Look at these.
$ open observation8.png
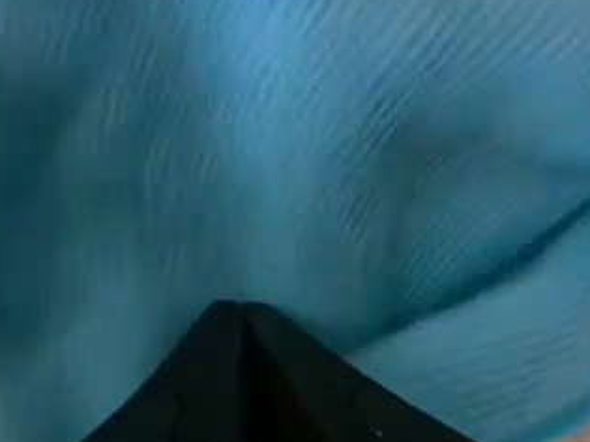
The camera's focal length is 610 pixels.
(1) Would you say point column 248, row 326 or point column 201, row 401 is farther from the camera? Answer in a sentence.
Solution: That's point column 248, row 326.
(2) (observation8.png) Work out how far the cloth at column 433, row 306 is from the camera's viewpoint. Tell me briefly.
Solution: Somewhere near 110mm.
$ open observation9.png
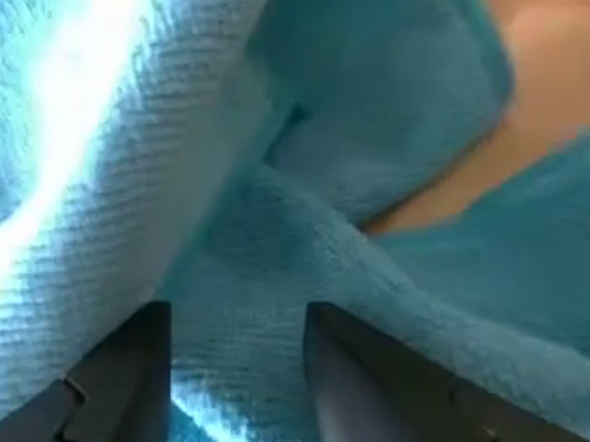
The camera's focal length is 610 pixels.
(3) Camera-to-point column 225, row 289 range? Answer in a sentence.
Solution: The camera is 119mm from point column 225, row 289.
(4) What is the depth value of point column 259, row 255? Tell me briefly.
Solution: Depth: 123mm.
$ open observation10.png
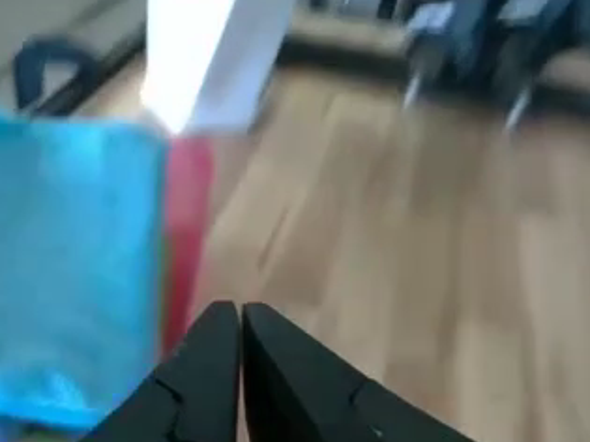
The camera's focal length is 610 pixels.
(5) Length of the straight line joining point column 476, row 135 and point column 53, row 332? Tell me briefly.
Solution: About 487mm, straight-line.
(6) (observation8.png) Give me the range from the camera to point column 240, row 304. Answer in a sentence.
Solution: I'd estimate 103mm.
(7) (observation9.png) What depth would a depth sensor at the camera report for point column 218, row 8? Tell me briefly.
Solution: Close to 89mm.
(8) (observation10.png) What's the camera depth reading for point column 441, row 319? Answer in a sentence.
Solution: I'd say 413mm.
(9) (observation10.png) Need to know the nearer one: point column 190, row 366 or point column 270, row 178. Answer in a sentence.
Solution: Point column 190, row 366 sits closer.
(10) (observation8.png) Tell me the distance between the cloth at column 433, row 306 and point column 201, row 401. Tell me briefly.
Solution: Roughly 55mm in a straight line.
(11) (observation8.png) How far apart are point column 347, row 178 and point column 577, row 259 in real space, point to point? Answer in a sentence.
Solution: It comes to 42mm.
